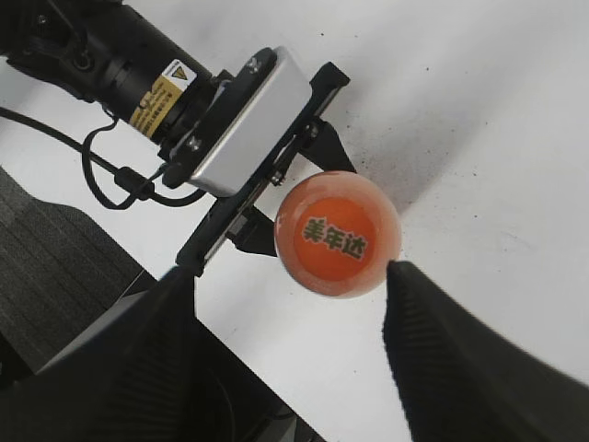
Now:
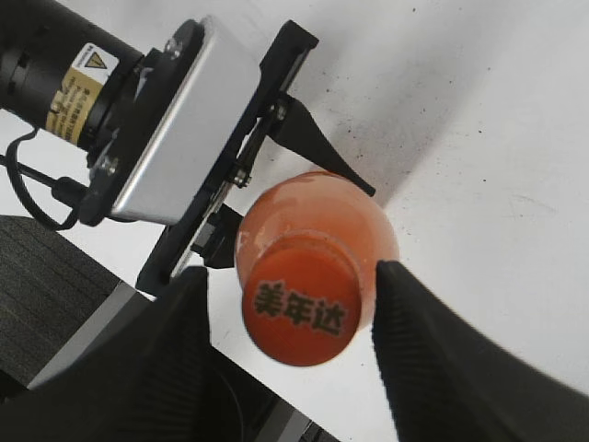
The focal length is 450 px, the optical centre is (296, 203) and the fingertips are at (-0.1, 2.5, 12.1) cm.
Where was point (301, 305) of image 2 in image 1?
[336, 236]
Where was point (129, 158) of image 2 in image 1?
[209, 140]
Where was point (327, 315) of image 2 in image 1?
[353, 244]
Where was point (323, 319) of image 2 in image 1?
[350, 246]
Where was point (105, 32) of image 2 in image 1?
[187, 54]
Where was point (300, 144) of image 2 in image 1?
[326, 159]
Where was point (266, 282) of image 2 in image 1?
[313, 218]
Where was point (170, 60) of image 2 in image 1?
[249, 73]
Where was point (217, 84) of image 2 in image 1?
[281, 94]
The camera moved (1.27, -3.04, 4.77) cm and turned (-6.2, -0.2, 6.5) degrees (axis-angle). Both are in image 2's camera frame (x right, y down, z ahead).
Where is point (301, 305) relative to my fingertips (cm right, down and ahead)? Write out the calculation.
In image 1: (336, 236)
Lens distortion: small
With the camera's turn undone = (336, 236) rotated by (6.2, 0.2, -6.5) degrees = (338, 183)
Parallax in y = 183 - 305 = -122 px
Pixels from centre = 183 - 203 = -20 px
Depth = (focal length * move down - pixels from centre * move ahead) / parallax = (450 * (-3.04) - (-20) * 4.77) / (-122) = (-1368 - (-95.4)) / (-122) = -1272.6 / (-122) = 10.4 cm
Right of the camera = (x - centre x) * depth / focal length = (301 - 296) * 10.4 / 450 = 0.1 cm
Down from the camera = (y - centre y) * depth / focal length = (305 - 203) * 10.4 / 450 = 2.4 cm
From the fingertips = (right, down, depth) - fingertips = (0.1, 2.4, 10.4) - (-0.1, 2.5, 12.1) = (0.2, -0.1, -1.7) cm
Between the fingers? yes
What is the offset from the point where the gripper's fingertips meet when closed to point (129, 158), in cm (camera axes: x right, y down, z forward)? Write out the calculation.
In image 1: (209, 140)
Lens distortion: small
With the camera's turn undone = (209, 140) rotated by (6.2, 0.2, -6.5) degrees = (199, 100)
Parallax in x = 199 - 129 = 70 px
Pixels from centre = 199 - 296 = -97 px
Depth = (focal length * move right - pixels from centre * move ahead) / parallax = (450 * 1.27 - (-97) * 4.77) / 70 = (571.5 - (-462.69)) / 70 = 1034.19 / 70 = 14.8 cm
Right of the camera = (x - centre x) * depth / focal length = (129 - 296) * 14.8 / 450 = -5.5 cm
Down from the camera = (y - centre y) * depth / focal length = (158 - 203) * 14.8 / 450 = -1.5 cm
From the fingertips = (right, down, depth) - fingertips = (-5.5, -1.5, 14.8) - (-0.1, 2.5, 12.1) = (-5.4, -4.0, 2.7) cm
Between the fingers? no
